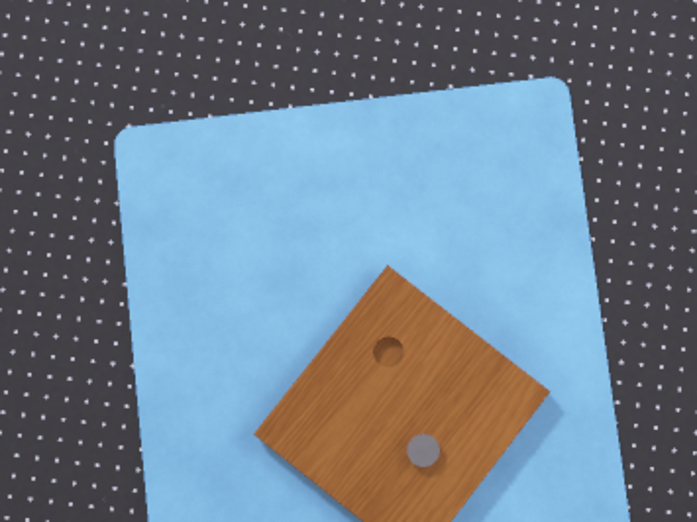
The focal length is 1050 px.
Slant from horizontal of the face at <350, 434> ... 0 deg
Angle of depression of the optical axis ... 81 deg
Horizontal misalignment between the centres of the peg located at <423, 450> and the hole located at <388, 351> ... 3 inches
